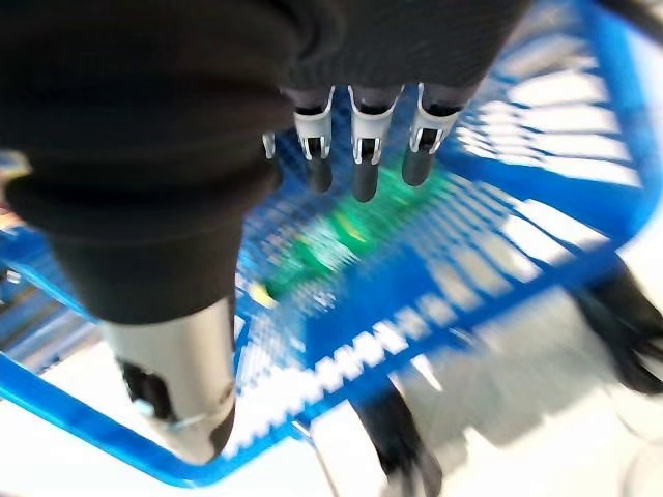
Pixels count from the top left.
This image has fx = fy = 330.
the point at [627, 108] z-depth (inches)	5.6
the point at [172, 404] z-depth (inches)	3.9
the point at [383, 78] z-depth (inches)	3.1
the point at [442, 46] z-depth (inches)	2.7
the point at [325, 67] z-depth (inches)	2.9
